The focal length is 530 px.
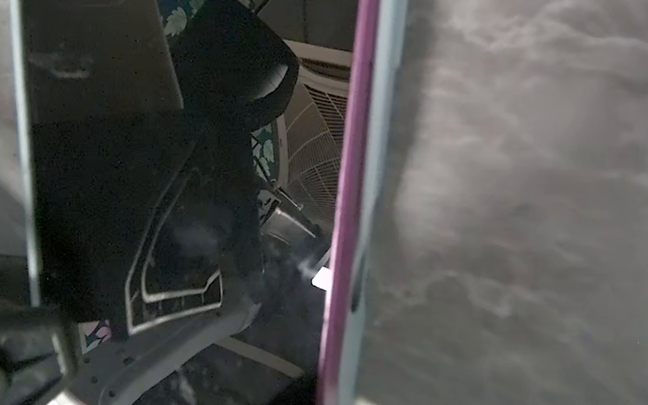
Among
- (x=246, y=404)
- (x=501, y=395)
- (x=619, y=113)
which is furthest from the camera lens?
(x=246, y=404)

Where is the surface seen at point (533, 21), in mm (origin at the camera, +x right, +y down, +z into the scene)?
(28, -23, 71)

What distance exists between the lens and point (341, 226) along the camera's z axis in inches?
3.31

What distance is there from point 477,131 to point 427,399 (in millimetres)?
46

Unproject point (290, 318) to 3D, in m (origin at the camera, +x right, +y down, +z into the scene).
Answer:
(-0.006, 0.020, 0.103)

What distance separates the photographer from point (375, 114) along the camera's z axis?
0.08 meters

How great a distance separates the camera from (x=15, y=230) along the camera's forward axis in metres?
0.12

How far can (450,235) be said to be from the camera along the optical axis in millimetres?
85

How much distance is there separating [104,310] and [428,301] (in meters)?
0.07

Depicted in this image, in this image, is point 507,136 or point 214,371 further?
point 214,371

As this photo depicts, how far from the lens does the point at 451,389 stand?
0.09 meters

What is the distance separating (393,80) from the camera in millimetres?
79

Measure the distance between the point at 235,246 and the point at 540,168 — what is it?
0.182 ft

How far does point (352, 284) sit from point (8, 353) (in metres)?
0.08

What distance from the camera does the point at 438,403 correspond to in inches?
3.79

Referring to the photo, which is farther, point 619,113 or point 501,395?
point 501,395

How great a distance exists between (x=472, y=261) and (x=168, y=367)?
71 mm

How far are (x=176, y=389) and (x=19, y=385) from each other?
1.45 inches

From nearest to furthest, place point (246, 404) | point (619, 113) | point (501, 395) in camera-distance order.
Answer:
point (619, 113), point (501, 395), point (246, 404)

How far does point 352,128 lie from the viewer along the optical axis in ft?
0.26

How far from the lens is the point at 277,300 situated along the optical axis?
0.336 feet

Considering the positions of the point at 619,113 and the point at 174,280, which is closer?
the point at 619,113

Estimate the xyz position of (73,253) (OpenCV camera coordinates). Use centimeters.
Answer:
(-5.5, 1.0, 11.4)
